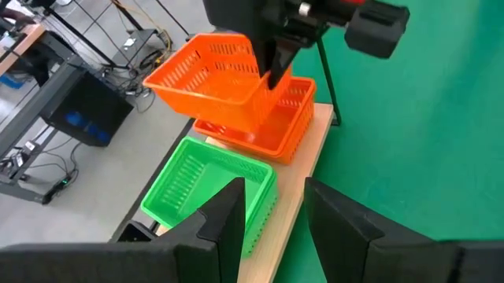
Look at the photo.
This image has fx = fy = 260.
What's the z-distance of the green basket located at [203, 166] from the camera? 388 mm, roughly.
200 mm forward along the gripper axis — would that still leave it short of the red-orange basket located at [207, 82]? Return a boolean. true
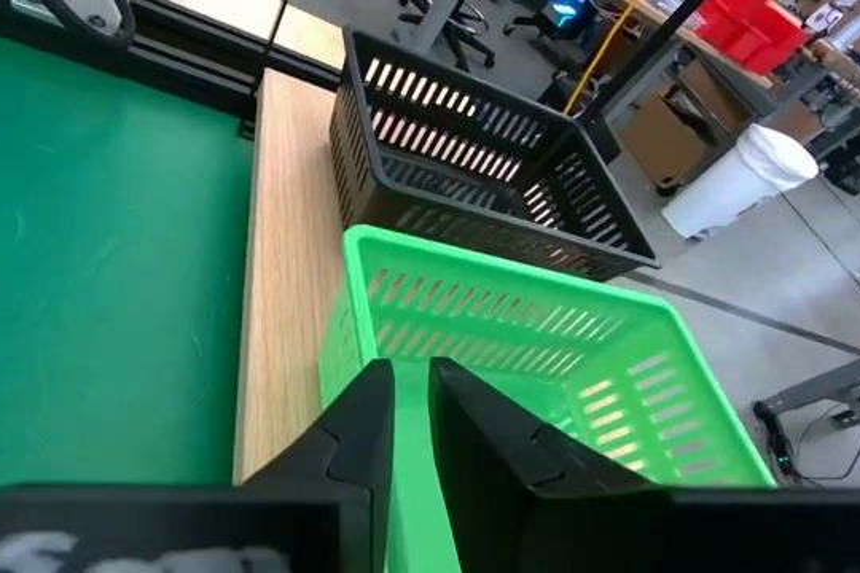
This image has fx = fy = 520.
What's the z-distance of the black basket located at [472, 172] from the camera? 312 mm, roughly.
49 mm forward along the gripper axis — would that still leave it short of the green basket located at [582, 344]? Return a boolean. true
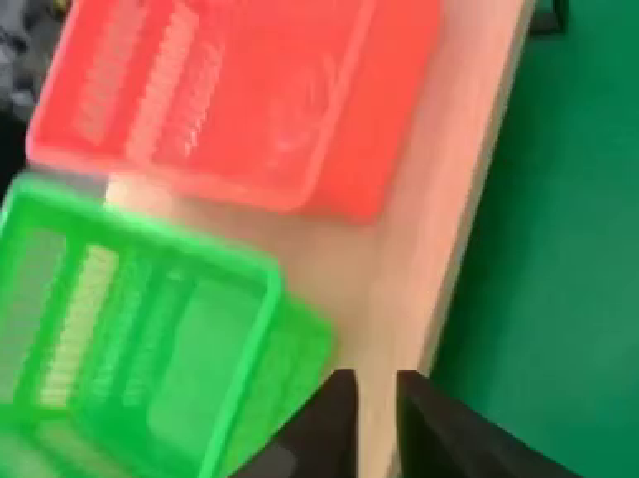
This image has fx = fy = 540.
What's the z-distance of the green basket located at [141, 353] from the camera? 242 mm, roughly.
100 mm forward along the gripper axis — would that still leave it short of the red-orange basket located at [240, 98]? Return a boolean. true
